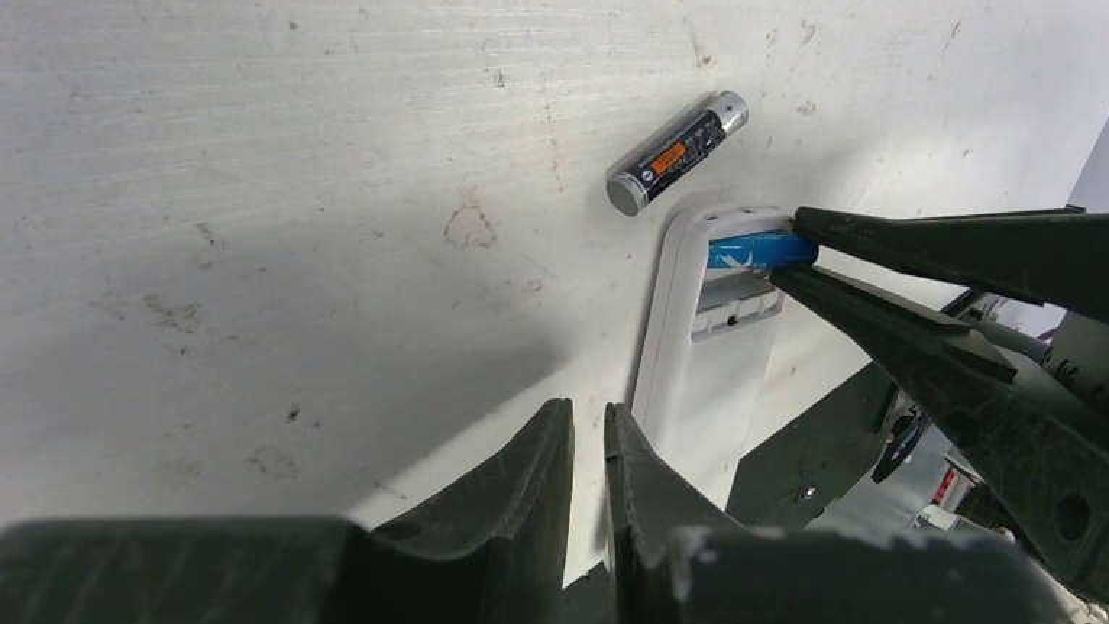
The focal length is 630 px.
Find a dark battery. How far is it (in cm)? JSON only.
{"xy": [701, 131], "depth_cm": 15.0}
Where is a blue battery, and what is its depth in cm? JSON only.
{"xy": [769, 249], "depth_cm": 18.0}
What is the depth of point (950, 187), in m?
0.323
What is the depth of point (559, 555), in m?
0.127
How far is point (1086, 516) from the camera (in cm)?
10.3
